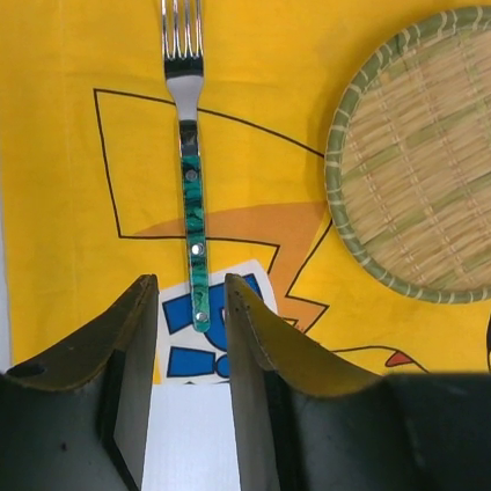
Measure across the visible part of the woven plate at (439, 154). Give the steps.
True size ≈ 17.2 cm
Edges: (438, 14), (438, 301)
Size in the image = 301 - 14 = 287 px
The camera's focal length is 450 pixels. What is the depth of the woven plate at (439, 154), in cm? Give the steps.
Depth = focal length × true size / size in the image = 450 × 17.2 / 287 = 27.0 cm
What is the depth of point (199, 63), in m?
0.269
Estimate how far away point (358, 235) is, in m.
0.280
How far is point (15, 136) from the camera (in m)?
0.272
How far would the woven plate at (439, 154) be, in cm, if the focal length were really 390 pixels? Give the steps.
Depth = focal length × true size / size in the image = 390 × 17.2 / 287 = 23.4 cm
